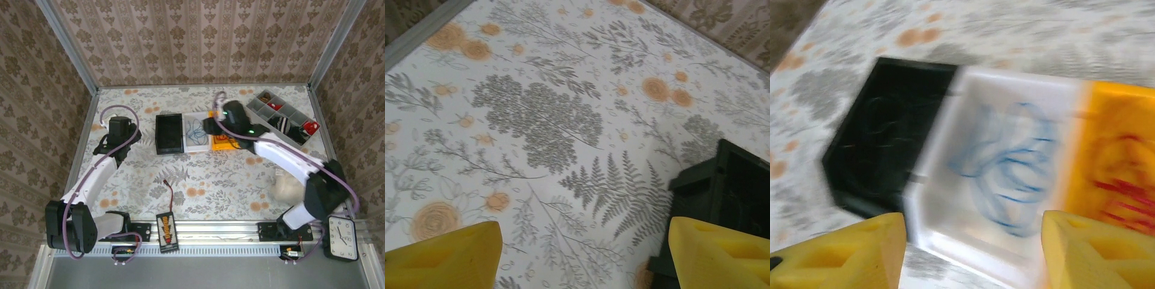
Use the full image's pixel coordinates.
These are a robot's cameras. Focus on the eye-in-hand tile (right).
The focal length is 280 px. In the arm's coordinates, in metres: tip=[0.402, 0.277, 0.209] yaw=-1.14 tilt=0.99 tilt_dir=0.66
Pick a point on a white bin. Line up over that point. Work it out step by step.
White bin: pixel (975, 85)
Where the gripper would land: (1040, 254)
Error right in the image ≈ -0.038 m
Error up in the image ≈ 0.155 m
Image right, in the arm's axes = (cos(yaw), sin(yaw)) = (cos(-1.14), sin(-1.14)) = (0.418, -0.909)
Image up, in the arm's axes = (-sin(yaw), cos(yaw)) = (0.909, 0.418)
Move = error right · image right + error up · image up = -0.038 · (0.418, -0.909) + 0.155 · (0.909, 0.418) = (0.125, 0.099) m
Goal = tip + move = (0.402, 0.277) + (0.125, 0.099) = (0.527, 0.376) m
Length of the move = √(0.125² + 0.099²) = 0.159 m
Already lined up (within 0.02 m)? 0.159 ≥ 0.02, so no
